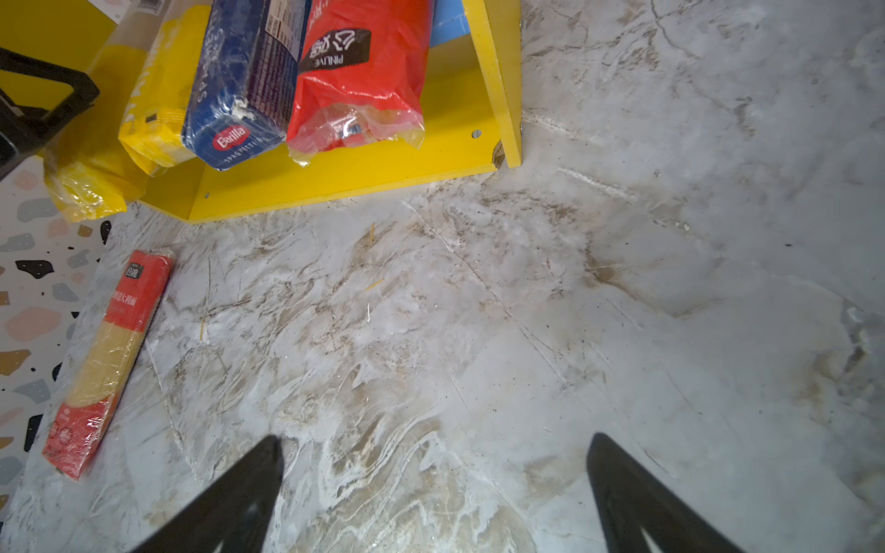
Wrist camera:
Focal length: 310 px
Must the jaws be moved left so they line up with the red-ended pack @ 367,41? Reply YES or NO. YES.
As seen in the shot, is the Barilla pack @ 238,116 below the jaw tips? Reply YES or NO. NO.
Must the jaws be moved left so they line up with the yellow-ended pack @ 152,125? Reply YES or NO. YES.
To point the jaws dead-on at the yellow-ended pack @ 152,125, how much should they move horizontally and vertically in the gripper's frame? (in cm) The gripper should go 19.6 cm to the left and 7.7 cm up.
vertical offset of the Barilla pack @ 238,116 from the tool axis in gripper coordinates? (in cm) The up/down move of the end effector in its own frame that lines it up with the Barilla pack @ 238,116 is 8.3 cm up.
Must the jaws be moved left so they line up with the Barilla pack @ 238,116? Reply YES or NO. YES.
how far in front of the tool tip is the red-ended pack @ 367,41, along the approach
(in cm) Around 11.8 cm to go.
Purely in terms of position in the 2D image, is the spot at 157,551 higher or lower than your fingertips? In the 2D image, the spot at 157,551 appears lower than the fingertips.
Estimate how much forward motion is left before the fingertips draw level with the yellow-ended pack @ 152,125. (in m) Looks like 0.178 m.
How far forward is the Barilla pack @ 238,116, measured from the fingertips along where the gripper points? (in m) 0.136 m along the approach axis.
